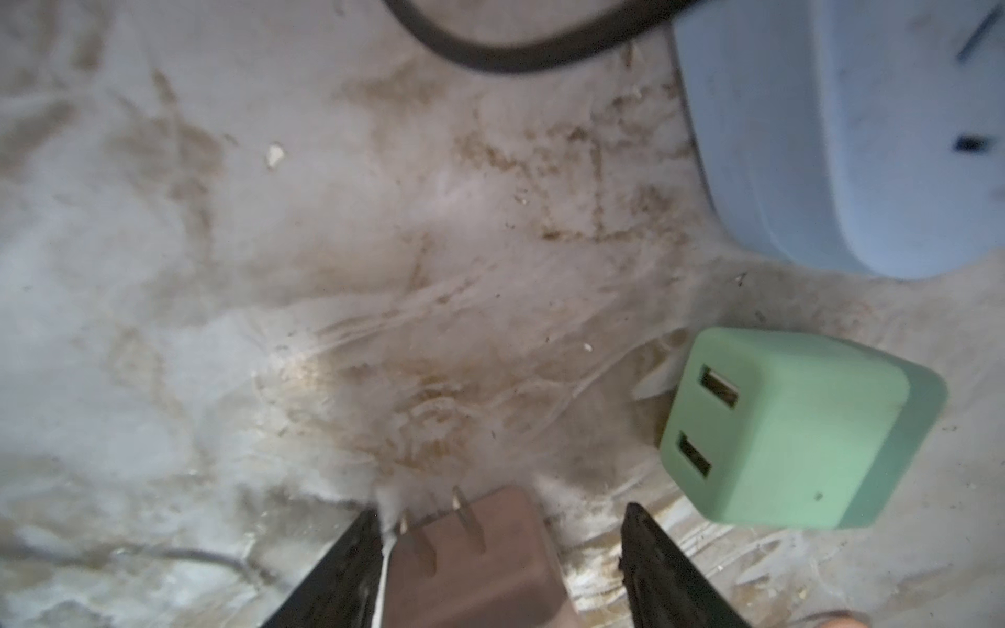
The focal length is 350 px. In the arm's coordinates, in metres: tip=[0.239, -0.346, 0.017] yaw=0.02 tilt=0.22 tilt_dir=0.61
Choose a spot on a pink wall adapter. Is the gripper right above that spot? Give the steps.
Pink wall adapter: at (478, 559)
Going straight down, the gripper lands at: (493, 512)
Error right in the image ≈ -0.007 m
Error up in the image ≈ 0.007 m (measured in the arm's xy plane; from this camera angle, the point appears below the landing spot)
Image right, in the arm's axes = (cos(yaw), sin(yaw)) = (cos(0.02), sin(0.02)) = (1.000, 0.020)
Image up, in the arm's axes = (-sin(yaw), cos(yaw)) = (-0.020, 1.000)
Move = error right · image right + error up · image up = -0.007 · (1.000, 0.020) + 0.007 · (-0.020, 1.000) = (-0.007, 0.007) m
New position = tip + move = (0.239, -0.346) + (-0.007, 0.007) = (0.232, -0.339) m
Distance to move = √((-0.007)² + 0.007²) = 0.010 m
Lined up (within 0.02 m)? 0.010 < 0.02, so yes
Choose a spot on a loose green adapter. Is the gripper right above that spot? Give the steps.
Loose green adapter: at (789, 429)
Going straight down, the gripper lands at: (493, 512)
Error right in the image ≈ 0.057 m
Error up in the image ≈ 0.037 m
Image right, in the arm's axes = (cos(yaw), sin(yaw)) = (cos(0.02), sin(0.02)) = (1.000, 0.020)
Image up, in the arm's axes = (-sin(yaw), cos(yaw)) = (-0.020, 1.000)
Move = error right · image right + error up · image up = 0.057 · (1.000, 0.020) + 0.037 · (-0.020, 1.000) = (0.056, 0.038) m
New position = tip + move = (0.239, -0.346) + (0.056, 0.038) = (0.295, -0.308) m
Distance to move = √(0.056² + 0.038²) = 0.068 m
Lined up (within 0.02 m)? 0.068 ≥ 0.02, so no
